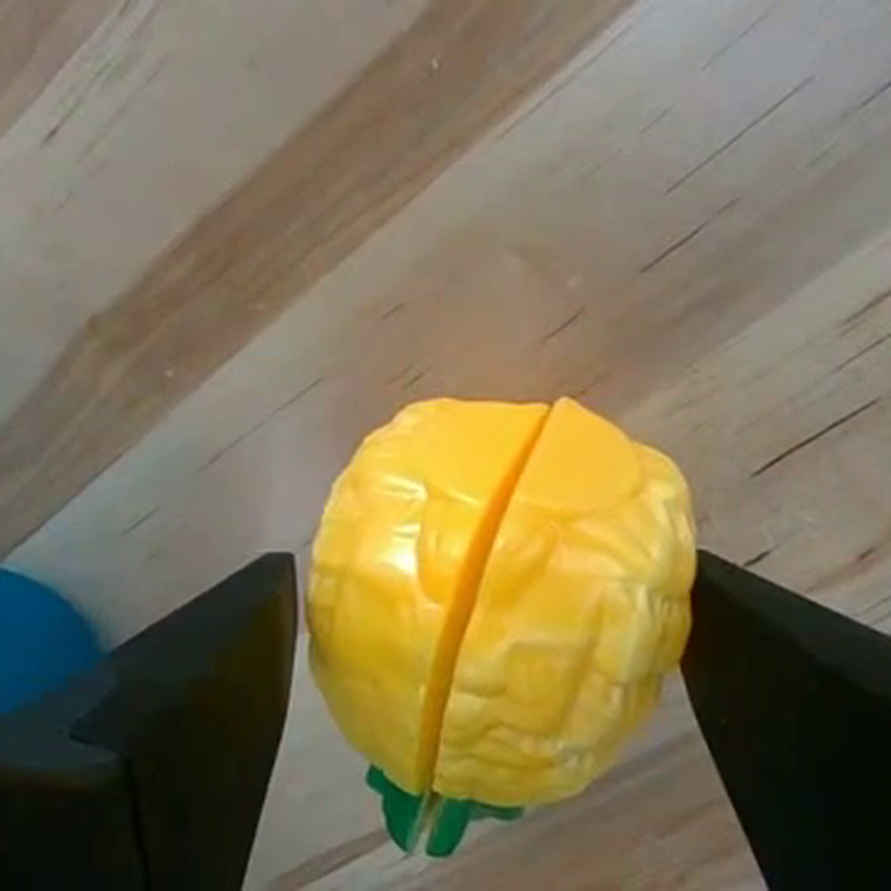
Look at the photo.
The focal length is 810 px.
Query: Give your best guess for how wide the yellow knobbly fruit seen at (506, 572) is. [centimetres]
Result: about 4.4 cm
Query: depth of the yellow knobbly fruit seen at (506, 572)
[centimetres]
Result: about 8.4 cm
